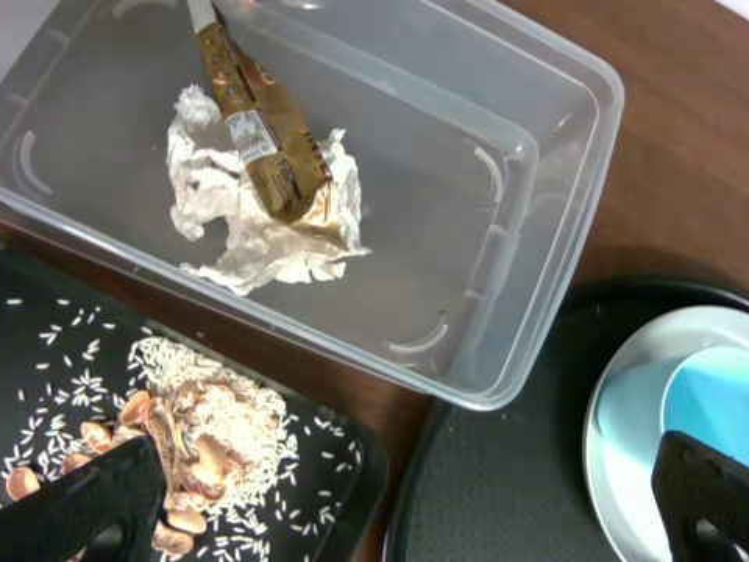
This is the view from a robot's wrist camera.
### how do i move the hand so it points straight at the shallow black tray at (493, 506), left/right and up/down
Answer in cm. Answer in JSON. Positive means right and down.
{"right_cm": 4.9, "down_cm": 18.5}

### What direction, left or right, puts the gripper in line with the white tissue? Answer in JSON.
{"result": "left"}

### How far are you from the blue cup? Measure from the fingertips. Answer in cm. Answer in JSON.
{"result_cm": 25.7}

